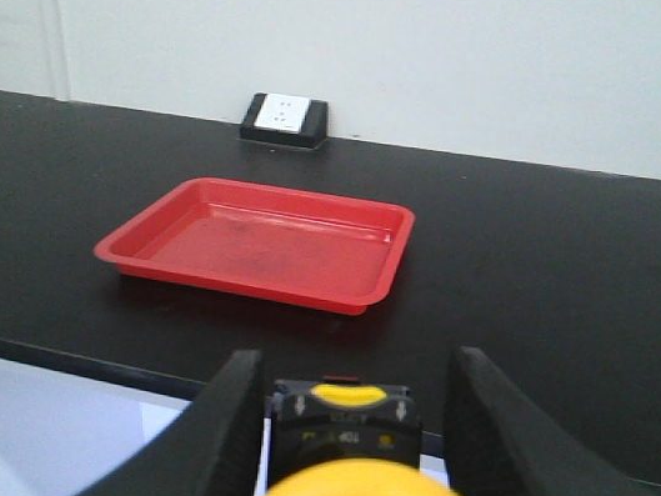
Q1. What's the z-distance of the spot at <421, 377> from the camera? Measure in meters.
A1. 0.573 m

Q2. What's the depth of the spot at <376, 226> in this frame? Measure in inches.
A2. 33.4 in

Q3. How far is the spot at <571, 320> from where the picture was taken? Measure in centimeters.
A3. 66.8 cm

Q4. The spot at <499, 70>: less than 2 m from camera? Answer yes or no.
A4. yes

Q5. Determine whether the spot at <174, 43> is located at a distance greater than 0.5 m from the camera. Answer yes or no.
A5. yes

